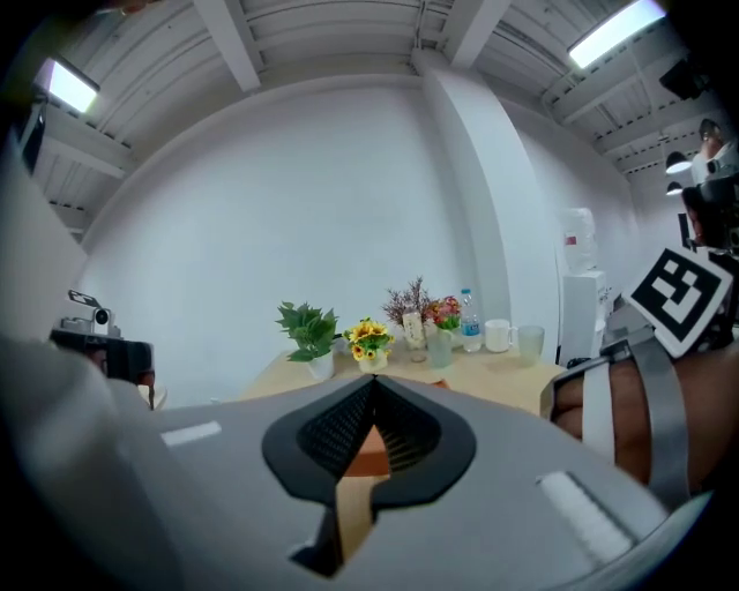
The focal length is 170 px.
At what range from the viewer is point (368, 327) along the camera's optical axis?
59.6cm

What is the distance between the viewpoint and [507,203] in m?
0.795

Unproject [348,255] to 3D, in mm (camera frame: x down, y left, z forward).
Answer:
(-218, 136, 1018)

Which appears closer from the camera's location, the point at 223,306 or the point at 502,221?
the point at 502,221

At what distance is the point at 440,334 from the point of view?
543 mm

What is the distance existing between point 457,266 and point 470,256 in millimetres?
121

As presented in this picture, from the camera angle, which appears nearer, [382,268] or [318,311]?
[318,311]

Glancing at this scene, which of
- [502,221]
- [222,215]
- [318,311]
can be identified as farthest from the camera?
[222,215]

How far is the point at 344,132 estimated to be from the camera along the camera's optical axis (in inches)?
37.32

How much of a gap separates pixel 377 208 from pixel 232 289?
1066mm

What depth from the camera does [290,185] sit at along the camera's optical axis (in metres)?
0.951

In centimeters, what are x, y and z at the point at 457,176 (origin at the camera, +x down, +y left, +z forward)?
(-81.0, -60.5, 100.9)

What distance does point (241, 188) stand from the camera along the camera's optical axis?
36.21 inches

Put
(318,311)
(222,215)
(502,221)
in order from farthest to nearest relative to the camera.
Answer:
(222,215) → (502,221) → (318,311)

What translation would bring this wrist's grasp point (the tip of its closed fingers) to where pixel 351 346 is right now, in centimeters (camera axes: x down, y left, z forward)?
(11.7, 5.3, 41.6)

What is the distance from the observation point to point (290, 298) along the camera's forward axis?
1.005 meters

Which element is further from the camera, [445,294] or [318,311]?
[445,294]

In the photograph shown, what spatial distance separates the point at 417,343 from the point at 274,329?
880 mm

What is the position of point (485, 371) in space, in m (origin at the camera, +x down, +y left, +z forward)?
(0.233, -0.337, 0.434)

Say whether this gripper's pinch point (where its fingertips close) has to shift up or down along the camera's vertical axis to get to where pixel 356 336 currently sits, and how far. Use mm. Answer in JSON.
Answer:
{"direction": "down", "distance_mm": 99}

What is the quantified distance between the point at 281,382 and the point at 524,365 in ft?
2.738

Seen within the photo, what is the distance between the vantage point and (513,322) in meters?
0.837

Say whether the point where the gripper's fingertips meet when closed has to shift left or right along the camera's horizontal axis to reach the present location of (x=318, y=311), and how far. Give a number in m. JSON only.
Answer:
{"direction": "left", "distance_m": 0.175}

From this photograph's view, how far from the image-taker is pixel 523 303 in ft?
2.733

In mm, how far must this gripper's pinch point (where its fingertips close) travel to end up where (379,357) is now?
507

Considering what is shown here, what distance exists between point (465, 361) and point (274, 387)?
2.266ft

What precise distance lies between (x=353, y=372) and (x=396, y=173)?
3.821ft
